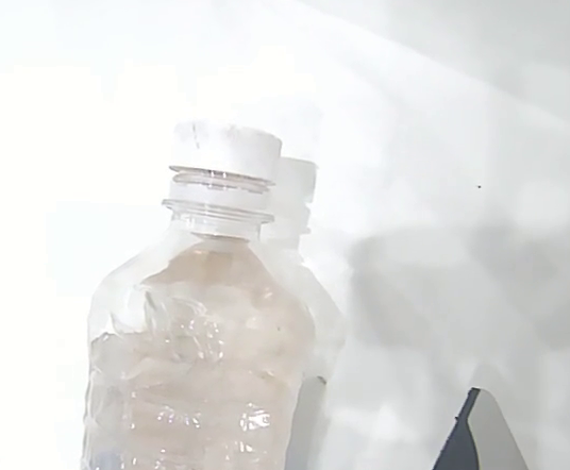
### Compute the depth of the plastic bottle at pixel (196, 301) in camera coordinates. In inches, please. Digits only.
5

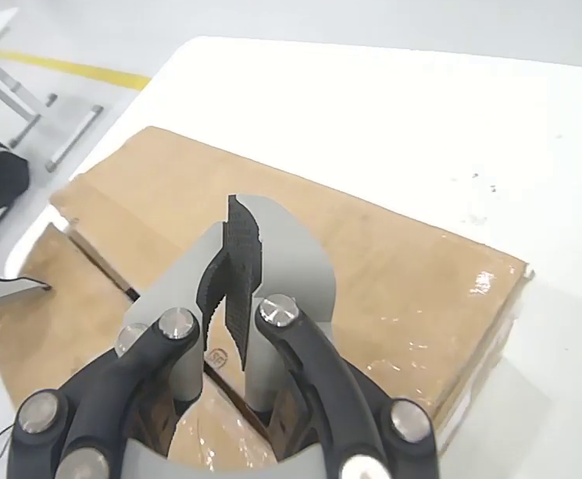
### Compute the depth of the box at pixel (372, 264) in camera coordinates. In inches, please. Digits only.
7

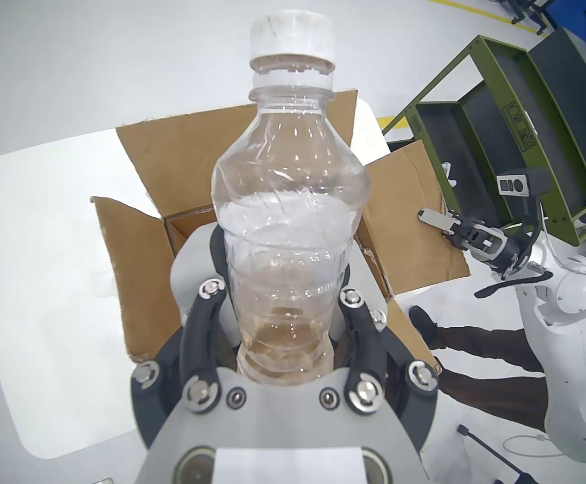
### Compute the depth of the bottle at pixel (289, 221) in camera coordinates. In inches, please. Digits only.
3

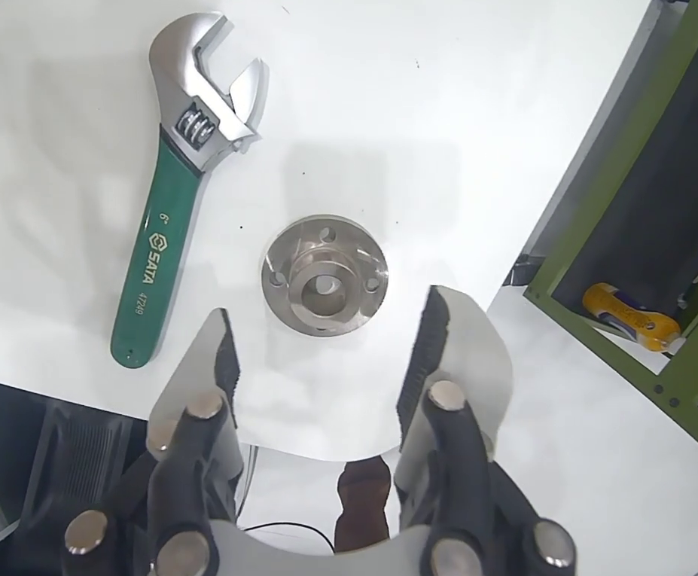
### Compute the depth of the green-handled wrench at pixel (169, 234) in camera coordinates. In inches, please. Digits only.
6

